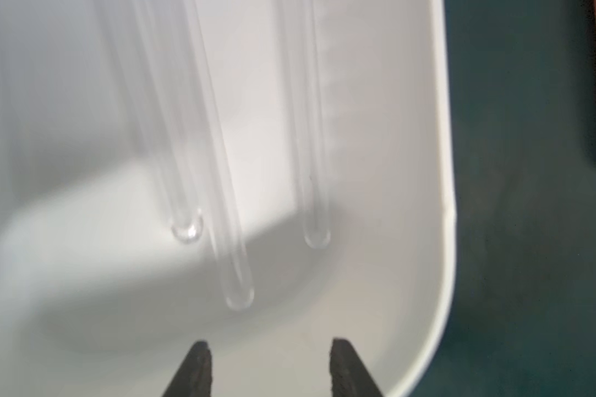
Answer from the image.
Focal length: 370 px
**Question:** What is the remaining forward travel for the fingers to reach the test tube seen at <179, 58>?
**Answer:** Approximately 3.7 inches.

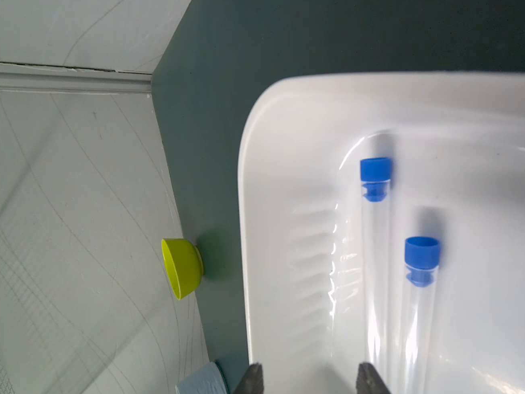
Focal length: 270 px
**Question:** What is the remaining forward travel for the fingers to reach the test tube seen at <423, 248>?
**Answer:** Approximately 1.9 inches.

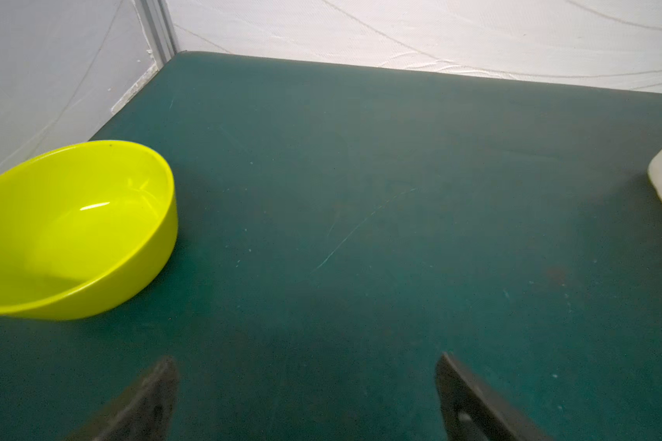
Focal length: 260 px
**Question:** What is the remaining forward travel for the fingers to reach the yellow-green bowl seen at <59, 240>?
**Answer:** Approximately 3.8 inches.

